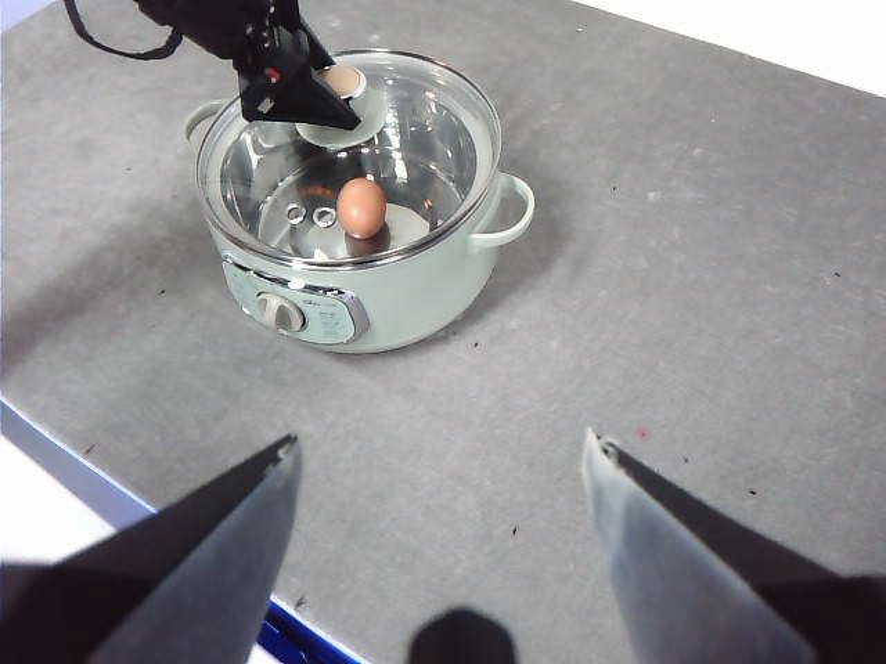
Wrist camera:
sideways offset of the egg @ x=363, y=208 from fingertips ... 0.074 meters left
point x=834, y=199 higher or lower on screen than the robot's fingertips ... higher
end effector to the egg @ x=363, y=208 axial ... 0.403 meters
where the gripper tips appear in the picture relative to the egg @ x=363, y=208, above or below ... below
